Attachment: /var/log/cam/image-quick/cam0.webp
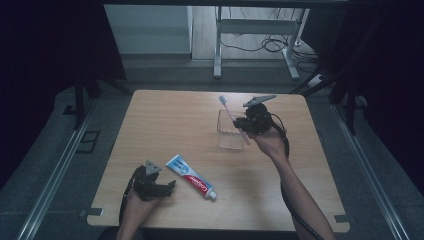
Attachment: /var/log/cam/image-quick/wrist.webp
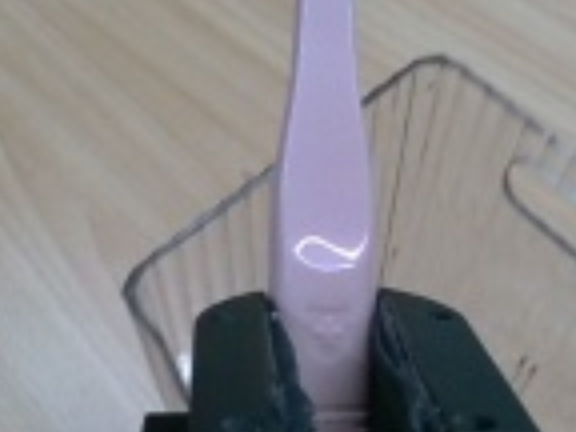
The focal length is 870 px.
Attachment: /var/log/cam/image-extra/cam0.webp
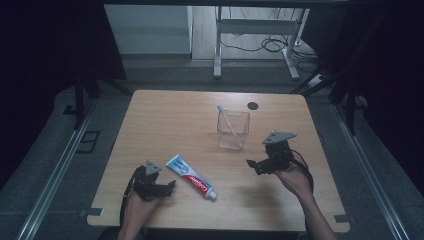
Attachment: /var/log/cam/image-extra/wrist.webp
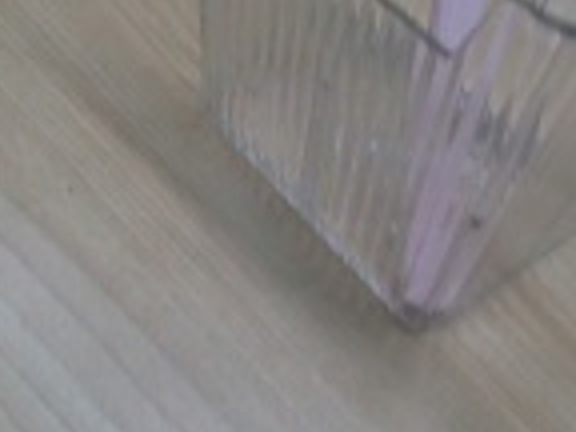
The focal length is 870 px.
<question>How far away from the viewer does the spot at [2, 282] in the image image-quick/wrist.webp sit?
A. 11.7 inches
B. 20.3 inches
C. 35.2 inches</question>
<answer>A</answer>
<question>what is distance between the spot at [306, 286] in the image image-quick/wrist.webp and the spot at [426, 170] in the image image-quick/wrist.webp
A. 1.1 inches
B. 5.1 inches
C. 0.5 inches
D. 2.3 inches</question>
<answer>B</answer>
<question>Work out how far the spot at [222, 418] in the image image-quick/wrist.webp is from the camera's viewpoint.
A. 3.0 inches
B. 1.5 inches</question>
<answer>A</answer>
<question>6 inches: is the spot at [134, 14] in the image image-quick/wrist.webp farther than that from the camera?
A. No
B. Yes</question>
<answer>B</answer>
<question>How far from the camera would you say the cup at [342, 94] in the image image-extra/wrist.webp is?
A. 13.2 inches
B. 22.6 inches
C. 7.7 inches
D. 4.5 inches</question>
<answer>C</answer>
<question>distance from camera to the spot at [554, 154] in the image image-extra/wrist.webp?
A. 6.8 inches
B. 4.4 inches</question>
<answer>A</answer>
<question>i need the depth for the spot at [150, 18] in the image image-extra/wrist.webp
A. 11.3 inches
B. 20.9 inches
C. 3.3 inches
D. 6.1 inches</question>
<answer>A</answer>
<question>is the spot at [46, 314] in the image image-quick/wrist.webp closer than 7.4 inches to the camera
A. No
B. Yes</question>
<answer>A</answer>
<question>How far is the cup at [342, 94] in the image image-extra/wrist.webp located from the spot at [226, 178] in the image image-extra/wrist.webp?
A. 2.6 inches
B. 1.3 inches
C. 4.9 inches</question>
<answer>A</answer>
